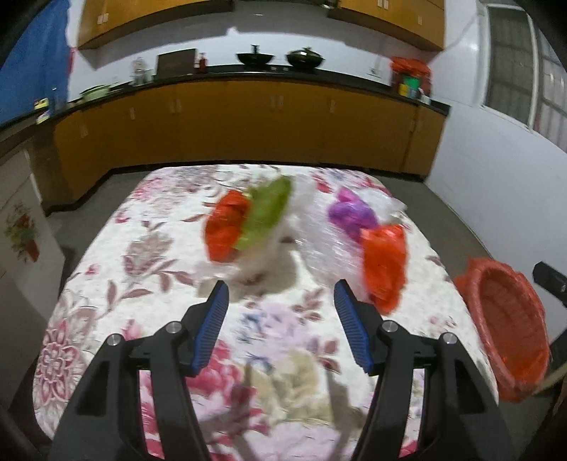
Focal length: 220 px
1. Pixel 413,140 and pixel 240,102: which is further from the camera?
Pixel 413,140
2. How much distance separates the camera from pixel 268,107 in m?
1.38 m
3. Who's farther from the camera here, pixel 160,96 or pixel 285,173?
Pixel 160,96
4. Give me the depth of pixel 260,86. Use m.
1.27 m
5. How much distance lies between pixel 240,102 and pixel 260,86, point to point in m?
0.18 m
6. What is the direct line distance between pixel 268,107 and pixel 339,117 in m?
0.54 m
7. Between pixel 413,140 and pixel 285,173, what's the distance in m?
1.73 m
